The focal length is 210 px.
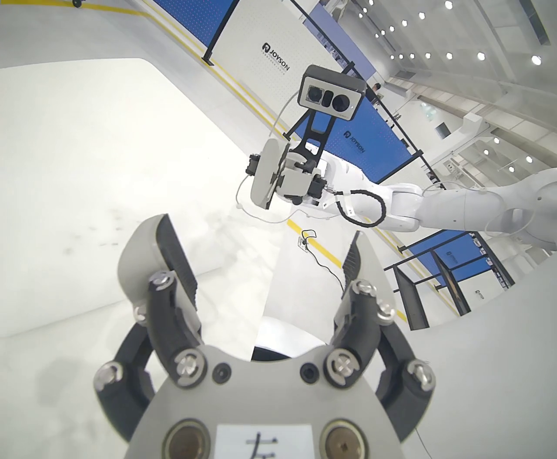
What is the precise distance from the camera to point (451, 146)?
4.172 meters

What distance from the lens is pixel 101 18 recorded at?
5.337ft

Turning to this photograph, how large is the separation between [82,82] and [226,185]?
334 mm

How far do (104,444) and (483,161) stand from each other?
6.783 meters

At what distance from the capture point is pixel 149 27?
2.065 metres

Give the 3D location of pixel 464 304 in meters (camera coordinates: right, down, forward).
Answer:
(1.483, 0.573, 1.496)

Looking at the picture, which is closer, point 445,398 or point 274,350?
point 445,398

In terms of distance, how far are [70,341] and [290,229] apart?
5.692 feet

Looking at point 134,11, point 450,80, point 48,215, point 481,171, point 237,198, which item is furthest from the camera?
point 450,80

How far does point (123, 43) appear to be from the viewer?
1657 millimetres

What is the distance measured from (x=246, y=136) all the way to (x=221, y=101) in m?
0.500

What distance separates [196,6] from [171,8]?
0.327 meters

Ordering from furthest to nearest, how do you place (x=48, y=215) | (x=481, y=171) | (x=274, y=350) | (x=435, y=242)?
1. (x=481, y=171)
2. (x=435, y=242)
3. (x=274, y=350)
4. (x=48, y=215)

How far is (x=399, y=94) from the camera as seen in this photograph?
571.3 centimetres

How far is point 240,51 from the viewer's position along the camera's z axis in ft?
7.969

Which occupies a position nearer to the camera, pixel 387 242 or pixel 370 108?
pixel 370 108

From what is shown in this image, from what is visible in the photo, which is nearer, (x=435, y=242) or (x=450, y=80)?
(x=435, y=242)

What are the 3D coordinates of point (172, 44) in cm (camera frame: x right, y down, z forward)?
(-110.2, -208.4, 221.2)

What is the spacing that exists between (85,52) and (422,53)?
717.5 cm

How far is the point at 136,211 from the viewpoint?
32.0 cm

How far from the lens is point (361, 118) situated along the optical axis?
2628mm

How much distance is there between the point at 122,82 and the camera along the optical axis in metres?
0.431

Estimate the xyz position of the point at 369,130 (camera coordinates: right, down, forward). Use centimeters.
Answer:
(131.1, -130.8, 270.2)
